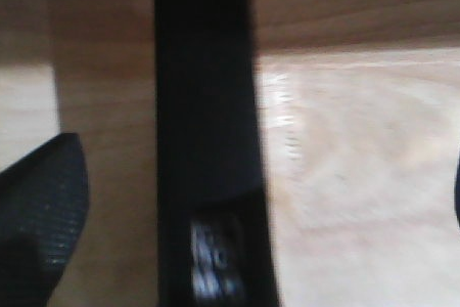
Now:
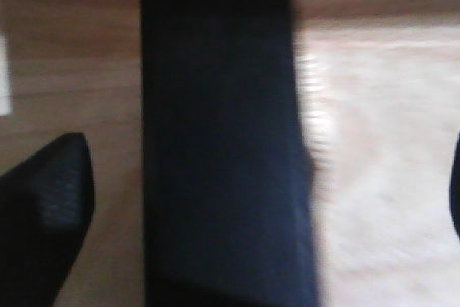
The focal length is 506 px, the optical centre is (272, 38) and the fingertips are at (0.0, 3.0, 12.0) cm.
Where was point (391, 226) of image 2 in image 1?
[342, 197]
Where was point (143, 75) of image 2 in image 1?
[157, 90]
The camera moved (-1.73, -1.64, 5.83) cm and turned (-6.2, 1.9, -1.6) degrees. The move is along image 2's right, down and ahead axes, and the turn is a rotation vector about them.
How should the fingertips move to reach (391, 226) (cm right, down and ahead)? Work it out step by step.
Same point in image 1: (342, 197)
Lens distortion: small
With the camera's turn undone = (342, 197) rotated by (6.2, -1.9, 1.6) degrees = (320, 140)
Disparity in y = 140 - 226 = -86 px
Pixels from centre = 140 - 38 = 102 px
Depth = (focal length * move down - pixels from centre * move ahead) / disparity = (506 * (-1.64) - 102 * 5.83) / (-86) = (-829.84 - 594.66) / (-86) = -1424.5 / (-86) = 16.6 cm
Right of the camera = (x - centre x) * depth / focal length = (391 - 272) * 16.6 / 506 = 3.9 cm
Down from the camera = (y - centre y) * depth / focal length = (226 - 38) * 16.6 / 506 = 6.2 cm
From the fingertips = (right, down, depth) - fingertips = (3.9, 6.2, 16.6) - (0.0, 3.0, 12.0) = (3.9, 3.2, 4.6) cm
Between the fingers? no
